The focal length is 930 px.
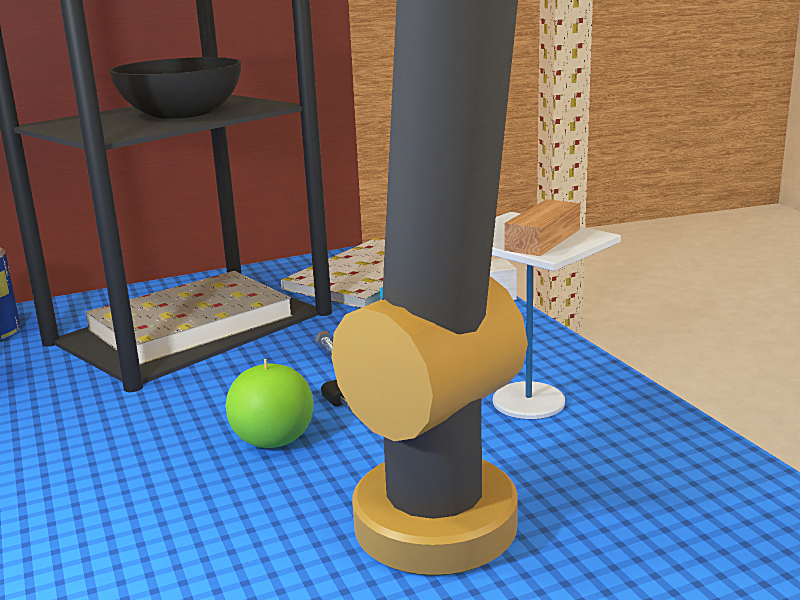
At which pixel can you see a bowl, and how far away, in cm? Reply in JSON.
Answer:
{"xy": [177, 87], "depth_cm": 102.4}

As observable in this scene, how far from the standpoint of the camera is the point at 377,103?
4131 mm

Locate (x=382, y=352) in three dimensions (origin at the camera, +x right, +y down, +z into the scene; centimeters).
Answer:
(-1.2, 3.7, 66.5)

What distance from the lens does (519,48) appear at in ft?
13.86

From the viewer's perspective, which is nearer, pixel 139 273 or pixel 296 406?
pixel 296 406

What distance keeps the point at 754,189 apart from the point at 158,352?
4339mm

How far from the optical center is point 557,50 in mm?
3009

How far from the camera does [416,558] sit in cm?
70.3

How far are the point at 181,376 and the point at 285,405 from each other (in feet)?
0.79

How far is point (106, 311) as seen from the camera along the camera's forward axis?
1.17 metres

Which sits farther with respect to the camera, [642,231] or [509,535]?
[642,231]

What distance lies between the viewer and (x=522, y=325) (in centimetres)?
71.1

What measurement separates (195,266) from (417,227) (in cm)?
114.2

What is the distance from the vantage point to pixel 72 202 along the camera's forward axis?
1582mm

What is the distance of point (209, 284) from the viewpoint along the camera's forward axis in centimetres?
125.1

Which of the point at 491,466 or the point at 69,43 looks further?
the point at 69,43

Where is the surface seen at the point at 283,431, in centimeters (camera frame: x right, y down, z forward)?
(-10.8, 12.2, 86.8)

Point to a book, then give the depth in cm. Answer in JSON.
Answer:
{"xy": [194, 314], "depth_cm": 115.1}

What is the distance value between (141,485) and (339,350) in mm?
274
